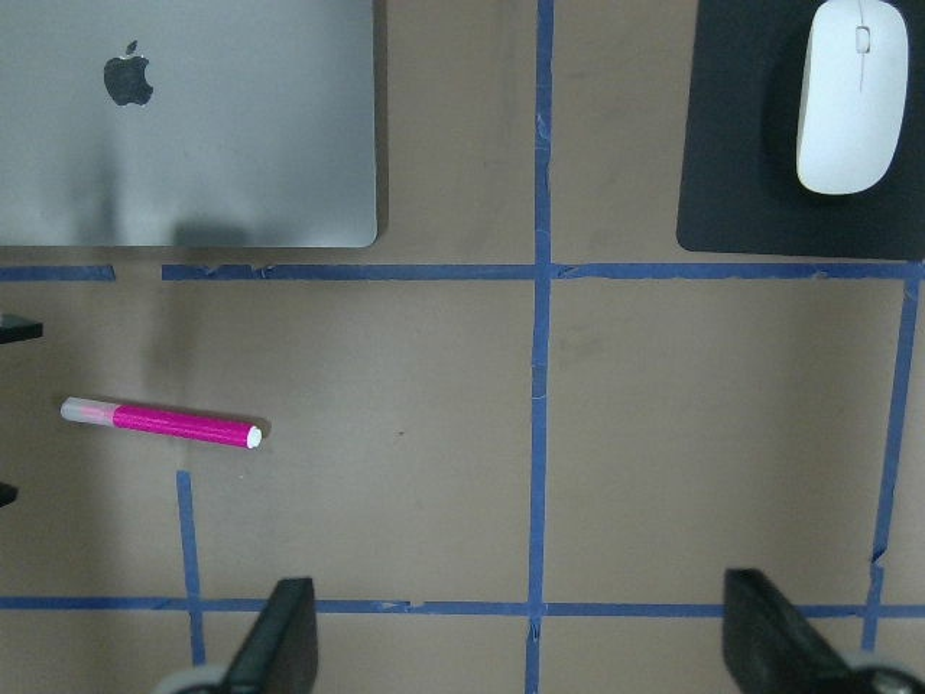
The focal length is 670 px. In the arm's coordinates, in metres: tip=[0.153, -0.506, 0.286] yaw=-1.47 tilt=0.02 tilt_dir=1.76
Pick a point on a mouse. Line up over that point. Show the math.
Mouse: pixel (856, 68)
Spot straight below the gripper: (494, 384)
Gap right in the picture ~ 0.215 m
Gap up in the picture ~ 0.187 m
Picture right, in the arm's axes = (cos(yaw), sin(yaw)) = (cos(-1.47), sin(-1.47)) = (0.101, -0.995)
Picture up, in the arm's axes = (-sin(yaw), cos(yaw)) = (0.995, 0.101)
Move = gap right * picture right + gap up * picture up = 0.215 * (0.101, -0.995) + 0.187 * (0.995, 0.101) = (0.208, -0.195) m
New position = tip + move = (0.153, -0.506) + (0.208, -0.195) = (0.361, -0.701) m
Distance to move = sqrt(0.208**2 + (-0.195)**2) = 0.285 m
Already lined up (within 0.02 m)? 0.285 >= 0.02, so no
